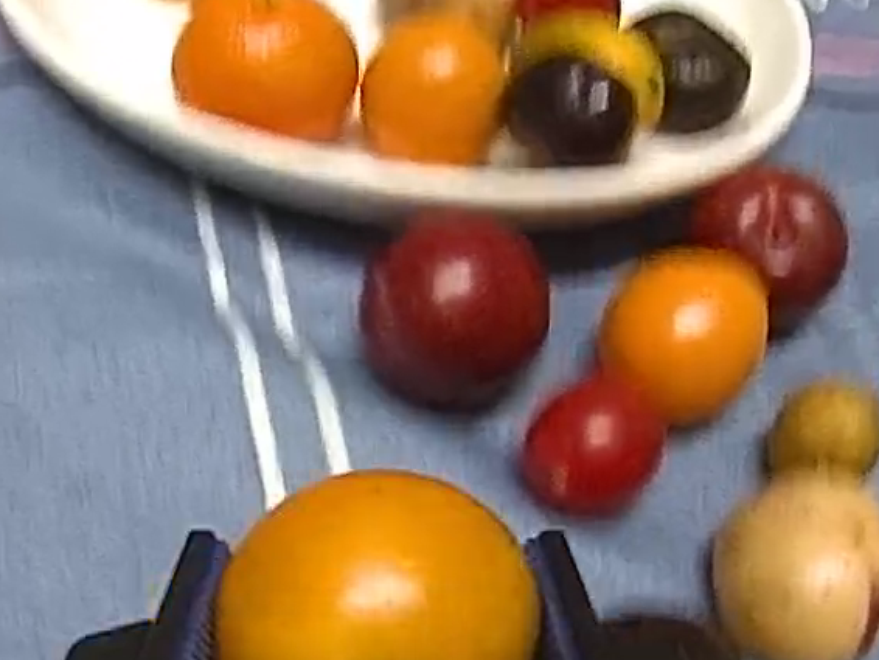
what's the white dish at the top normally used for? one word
Serving

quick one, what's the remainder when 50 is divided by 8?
The remainder is 2.

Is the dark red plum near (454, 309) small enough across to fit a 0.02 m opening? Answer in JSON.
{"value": false}

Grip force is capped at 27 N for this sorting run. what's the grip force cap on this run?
27 N

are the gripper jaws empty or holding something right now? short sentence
The jaws have a round orange-yellow fruit between them.

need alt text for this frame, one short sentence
A gripper works above a blue cloth scattered with round fruits near a white dish.

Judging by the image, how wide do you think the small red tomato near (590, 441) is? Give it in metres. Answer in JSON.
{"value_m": 0.030}

